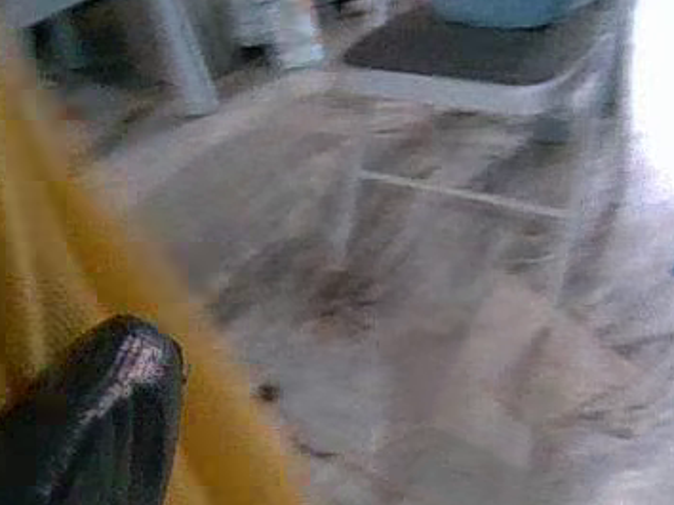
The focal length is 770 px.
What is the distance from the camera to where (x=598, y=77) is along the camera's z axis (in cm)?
112.6

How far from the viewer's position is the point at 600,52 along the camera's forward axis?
1103 mm

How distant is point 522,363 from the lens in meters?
1.11

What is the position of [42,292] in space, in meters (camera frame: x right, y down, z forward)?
(-0.039, 0.005, 0.103)

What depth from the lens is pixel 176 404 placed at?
0.09 metres

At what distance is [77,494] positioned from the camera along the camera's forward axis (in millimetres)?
64

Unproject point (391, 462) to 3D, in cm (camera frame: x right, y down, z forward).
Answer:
(7.3, 28.2, 101.2)

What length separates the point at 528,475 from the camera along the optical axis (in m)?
0.96

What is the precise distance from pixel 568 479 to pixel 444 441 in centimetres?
17.1

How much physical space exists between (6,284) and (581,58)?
1068 millimetres

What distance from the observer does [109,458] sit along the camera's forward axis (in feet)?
0.24

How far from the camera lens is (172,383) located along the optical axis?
91 mm

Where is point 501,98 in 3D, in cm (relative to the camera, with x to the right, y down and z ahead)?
(21.8, -20.1, 102.8)

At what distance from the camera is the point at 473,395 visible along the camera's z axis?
107.5cm

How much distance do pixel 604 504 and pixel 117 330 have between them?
94.1 cm
